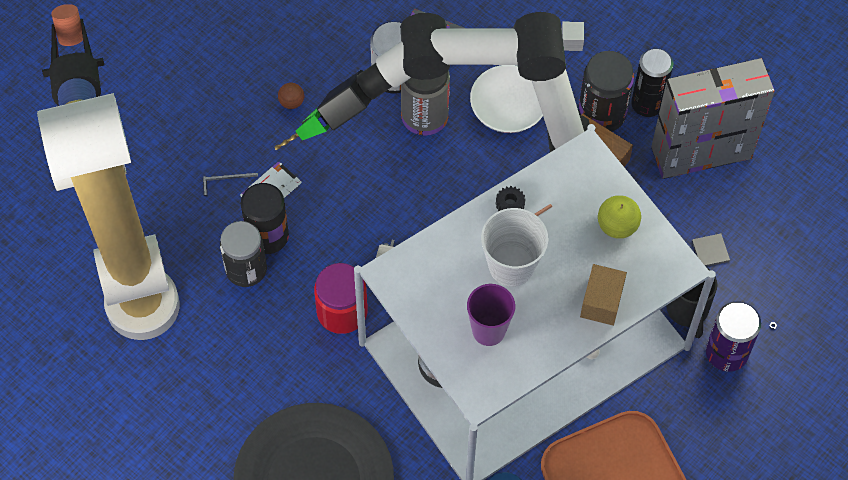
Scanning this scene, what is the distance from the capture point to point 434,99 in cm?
295.6

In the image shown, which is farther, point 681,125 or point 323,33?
point 323,33

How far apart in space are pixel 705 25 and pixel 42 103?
43.23 inches

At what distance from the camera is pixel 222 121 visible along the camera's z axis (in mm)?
3070

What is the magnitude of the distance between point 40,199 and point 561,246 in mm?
869

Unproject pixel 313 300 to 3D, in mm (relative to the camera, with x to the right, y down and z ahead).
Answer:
(-171, 93, 2932)

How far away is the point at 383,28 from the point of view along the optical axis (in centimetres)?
301.9

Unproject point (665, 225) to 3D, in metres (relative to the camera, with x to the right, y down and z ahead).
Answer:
(0.343, -0.021, 2.693)

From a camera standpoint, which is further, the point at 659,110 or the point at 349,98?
the point at 659,110

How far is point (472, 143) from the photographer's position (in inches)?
120.25

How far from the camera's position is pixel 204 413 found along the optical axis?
285.0 cm

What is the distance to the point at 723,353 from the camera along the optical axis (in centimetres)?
282.6

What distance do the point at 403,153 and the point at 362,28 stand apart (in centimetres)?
24.6

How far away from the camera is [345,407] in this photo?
9.368 feet

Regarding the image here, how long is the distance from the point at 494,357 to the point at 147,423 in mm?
575

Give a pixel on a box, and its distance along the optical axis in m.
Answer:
(711,118), 2.879 m

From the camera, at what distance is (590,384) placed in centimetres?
286.3

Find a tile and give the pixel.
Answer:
(711,250)

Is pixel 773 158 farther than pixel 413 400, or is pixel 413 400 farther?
pixel 773 158
